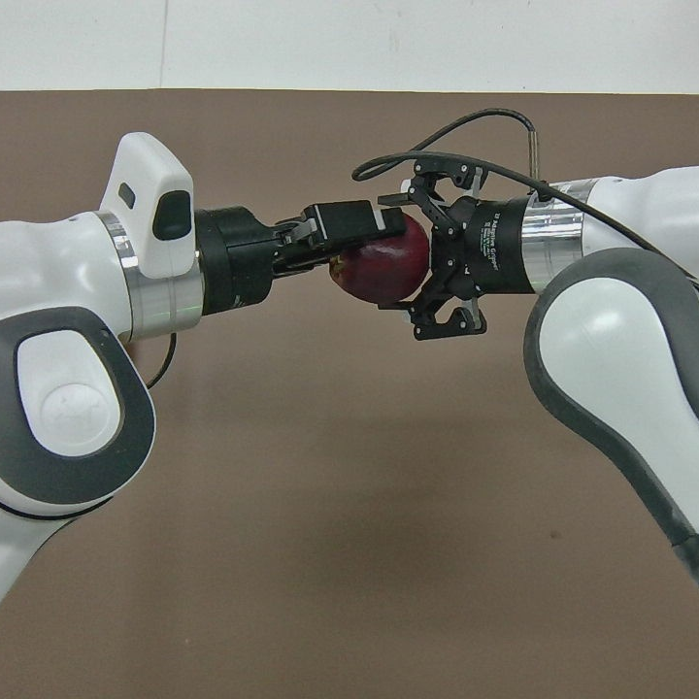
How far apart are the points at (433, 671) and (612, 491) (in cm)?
31.7
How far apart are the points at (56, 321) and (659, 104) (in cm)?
83.3
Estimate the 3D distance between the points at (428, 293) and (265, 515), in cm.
44.2
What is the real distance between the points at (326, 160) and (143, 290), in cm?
55.6
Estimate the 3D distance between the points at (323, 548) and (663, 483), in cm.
61.2
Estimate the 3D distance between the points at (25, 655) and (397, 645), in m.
0.455
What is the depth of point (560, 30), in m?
0.955
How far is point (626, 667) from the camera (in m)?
0.826
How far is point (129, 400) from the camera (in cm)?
38.3
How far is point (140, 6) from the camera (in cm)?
94.9
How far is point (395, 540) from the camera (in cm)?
84.8
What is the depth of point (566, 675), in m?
0.824
